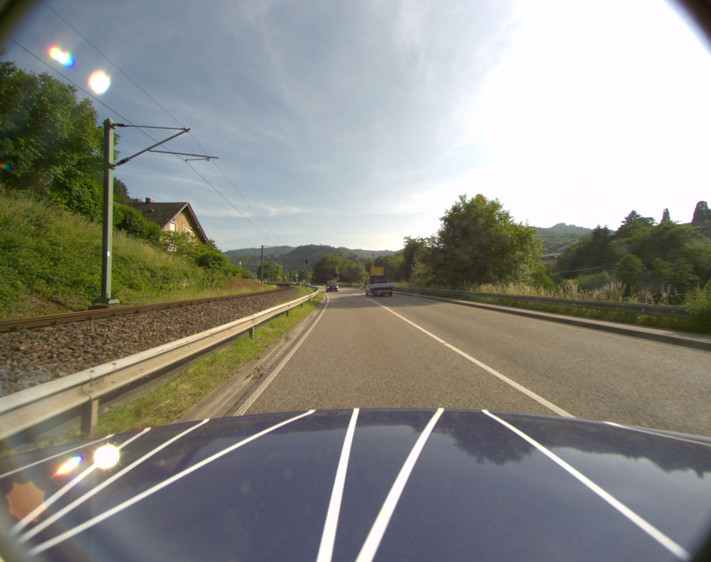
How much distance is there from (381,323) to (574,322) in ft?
22.1

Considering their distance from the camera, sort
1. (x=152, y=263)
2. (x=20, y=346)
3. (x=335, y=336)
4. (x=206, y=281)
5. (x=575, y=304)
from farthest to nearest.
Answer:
(x=206, y=281), (x=152, y=263), (x=575, y=304), (x=335, y=336), (x=20, y=346)

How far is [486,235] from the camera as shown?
20.7 meters

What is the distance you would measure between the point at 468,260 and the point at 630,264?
72377mm

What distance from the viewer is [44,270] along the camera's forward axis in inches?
408

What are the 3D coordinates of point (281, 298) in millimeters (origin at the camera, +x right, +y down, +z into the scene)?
(-5738, 1102, 18952)

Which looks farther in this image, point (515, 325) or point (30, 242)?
point (30, 242)

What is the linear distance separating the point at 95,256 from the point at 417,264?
108 ft

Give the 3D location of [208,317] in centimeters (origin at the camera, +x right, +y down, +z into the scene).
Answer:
(-488, 111, 823)

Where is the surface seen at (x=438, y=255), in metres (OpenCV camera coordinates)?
(8.89, -3.14, 27.28)

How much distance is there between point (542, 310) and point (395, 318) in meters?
6.39

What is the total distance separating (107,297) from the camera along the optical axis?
10154mm

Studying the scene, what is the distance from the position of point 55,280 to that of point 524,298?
2054 centimetres

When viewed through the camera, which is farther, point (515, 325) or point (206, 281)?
point (206, 281)

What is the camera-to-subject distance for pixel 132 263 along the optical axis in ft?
54.8

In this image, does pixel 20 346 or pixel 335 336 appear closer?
pixel 20 346

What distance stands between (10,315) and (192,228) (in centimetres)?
3098

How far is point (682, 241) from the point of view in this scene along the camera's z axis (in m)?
67.3

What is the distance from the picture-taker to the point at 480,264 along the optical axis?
1972 centimetres

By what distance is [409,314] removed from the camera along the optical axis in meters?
12.7

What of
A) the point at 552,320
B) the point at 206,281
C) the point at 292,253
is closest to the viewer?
the point at 552,320

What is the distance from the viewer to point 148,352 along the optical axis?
510 cm

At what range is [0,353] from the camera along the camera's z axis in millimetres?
3526
